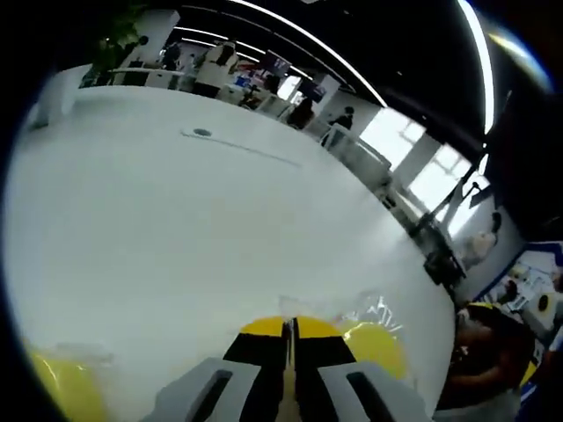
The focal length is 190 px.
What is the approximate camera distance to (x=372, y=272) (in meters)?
0.262

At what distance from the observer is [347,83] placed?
163.09 inches

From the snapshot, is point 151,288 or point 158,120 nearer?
point 151,288

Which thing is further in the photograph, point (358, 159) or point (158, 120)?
point (358, 159)

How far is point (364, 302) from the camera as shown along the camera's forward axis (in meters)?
0.201

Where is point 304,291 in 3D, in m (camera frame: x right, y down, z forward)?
(0.013, 0.060, 0.169)

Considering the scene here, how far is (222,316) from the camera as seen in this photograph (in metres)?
0.112

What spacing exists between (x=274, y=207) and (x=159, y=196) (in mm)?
142

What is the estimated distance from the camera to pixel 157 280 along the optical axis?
0.101 meters

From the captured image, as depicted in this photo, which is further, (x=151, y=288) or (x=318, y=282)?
(x=318, y=282)

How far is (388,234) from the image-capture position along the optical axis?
44.4cm

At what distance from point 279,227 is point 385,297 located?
0.604 ft

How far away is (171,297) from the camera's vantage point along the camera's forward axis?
3.92 inches

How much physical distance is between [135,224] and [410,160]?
188.90 inches

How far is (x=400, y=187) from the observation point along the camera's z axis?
10.686 feet

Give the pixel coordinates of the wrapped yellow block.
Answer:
(380, 345)

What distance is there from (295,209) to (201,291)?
7.11 inches

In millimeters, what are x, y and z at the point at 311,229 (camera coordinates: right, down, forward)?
(29, 2, 255)
